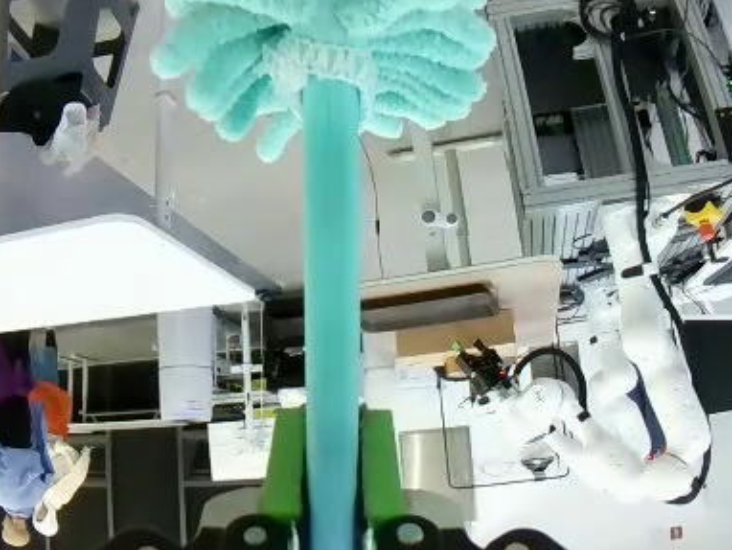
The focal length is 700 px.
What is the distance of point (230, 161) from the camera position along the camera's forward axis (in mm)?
2972

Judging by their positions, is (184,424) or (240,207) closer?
(240,207)

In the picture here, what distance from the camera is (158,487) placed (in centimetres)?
700.1

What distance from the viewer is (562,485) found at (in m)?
5.69

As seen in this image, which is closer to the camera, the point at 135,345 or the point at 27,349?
the point at 27,349

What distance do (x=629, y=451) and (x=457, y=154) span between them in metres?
1.72

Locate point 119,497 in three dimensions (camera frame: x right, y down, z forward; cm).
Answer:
(-266.7, 245.9, 702.7)

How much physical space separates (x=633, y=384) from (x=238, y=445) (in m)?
3.48

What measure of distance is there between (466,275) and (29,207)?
2.54m

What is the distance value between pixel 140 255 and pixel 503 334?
111.8 cm

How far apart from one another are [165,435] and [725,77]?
6.64 metres

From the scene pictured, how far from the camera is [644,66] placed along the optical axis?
1792 mm

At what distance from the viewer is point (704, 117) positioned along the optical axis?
1.74 metres

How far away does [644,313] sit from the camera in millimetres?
1625

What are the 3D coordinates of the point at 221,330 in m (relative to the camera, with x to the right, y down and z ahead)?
(-1.117, 0.435, 5.297)

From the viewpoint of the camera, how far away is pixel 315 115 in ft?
0.37

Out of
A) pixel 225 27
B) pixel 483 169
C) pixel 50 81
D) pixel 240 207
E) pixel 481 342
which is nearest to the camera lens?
pixel 225 27

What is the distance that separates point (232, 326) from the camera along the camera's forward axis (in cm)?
529.4

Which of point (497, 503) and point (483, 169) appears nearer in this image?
point (483, 169)

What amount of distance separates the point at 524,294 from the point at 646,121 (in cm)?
60.5

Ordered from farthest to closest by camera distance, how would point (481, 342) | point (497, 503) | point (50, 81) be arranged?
point (497, 503), point (481, 342), point (50, 81)

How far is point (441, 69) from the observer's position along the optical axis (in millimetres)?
125

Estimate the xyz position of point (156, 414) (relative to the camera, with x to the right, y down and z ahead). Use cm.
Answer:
(-219.4, 148.7, 699.5)
